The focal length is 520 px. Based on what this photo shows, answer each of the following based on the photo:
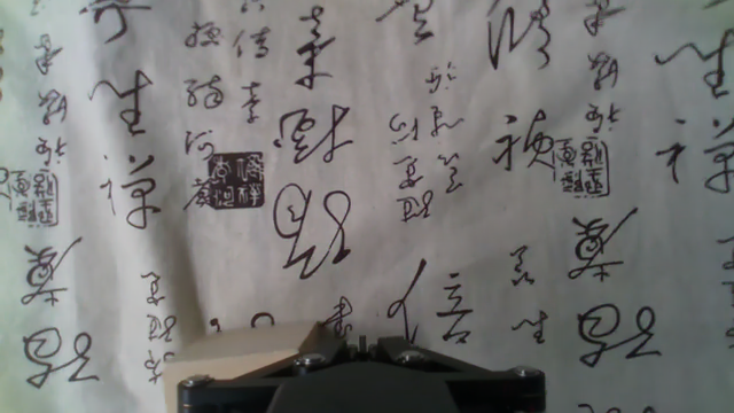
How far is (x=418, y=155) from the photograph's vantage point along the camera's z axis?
0.933 ft

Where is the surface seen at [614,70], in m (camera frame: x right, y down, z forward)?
(0.131, -0.071, 0.281)

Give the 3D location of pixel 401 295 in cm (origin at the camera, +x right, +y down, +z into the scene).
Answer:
(1.7, 5.1, 28.4)

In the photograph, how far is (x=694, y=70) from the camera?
0.278m

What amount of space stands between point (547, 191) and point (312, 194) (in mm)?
129

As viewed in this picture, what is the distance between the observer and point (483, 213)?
0.283 m

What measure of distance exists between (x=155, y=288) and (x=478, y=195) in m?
0.187

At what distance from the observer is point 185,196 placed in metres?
0.291

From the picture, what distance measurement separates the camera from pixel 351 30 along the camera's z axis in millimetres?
287

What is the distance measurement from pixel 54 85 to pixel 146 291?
0.417 ft

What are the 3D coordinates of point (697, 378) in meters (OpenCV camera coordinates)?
(0.174, 0.093, 0.276)

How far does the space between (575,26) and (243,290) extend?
232 millimetres

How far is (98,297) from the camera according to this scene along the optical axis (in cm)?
29.3

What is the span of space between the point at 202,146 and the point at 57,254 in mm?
102

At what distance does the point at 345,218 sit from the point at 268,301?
63 mm

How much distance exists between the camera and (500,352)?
28.0cm

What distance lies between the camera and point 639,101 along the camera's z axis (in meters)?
0.280

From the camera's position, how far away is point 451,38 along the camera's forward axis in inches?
11.19
